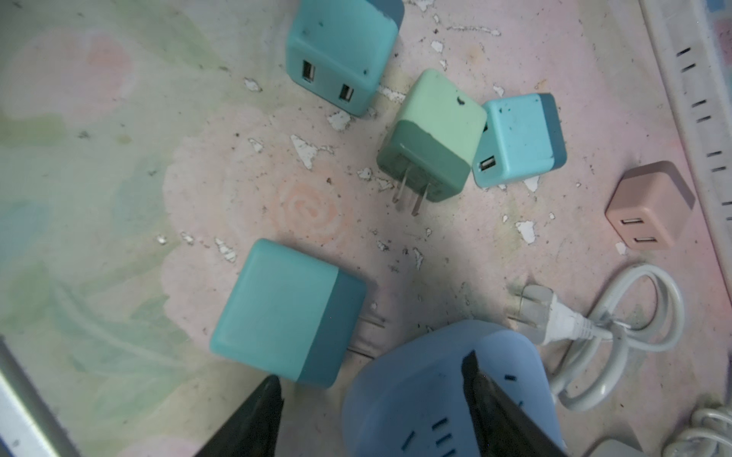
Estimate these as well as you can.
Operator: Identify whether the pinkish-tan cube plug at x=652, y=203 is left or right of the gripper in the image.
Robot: That's right.
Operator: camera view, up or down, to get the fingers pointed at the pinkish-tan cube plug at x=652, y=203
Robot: Nudge it up.
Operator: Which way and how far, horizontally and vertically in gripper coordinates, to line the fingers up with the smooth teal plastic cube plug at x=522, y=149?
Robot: In the tool frame, pointing the fingers straight at the smooth teal plastic cube plug at x=522, y=149 calls for a shift of 0.077 m right and 0.066 m up.
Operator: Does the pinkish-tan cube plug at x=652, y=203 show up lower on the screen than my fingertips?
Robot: No.
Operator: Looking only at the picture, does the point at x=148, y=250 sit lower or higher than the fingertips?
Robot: The point at x=148, y=250 is higher in the picture.
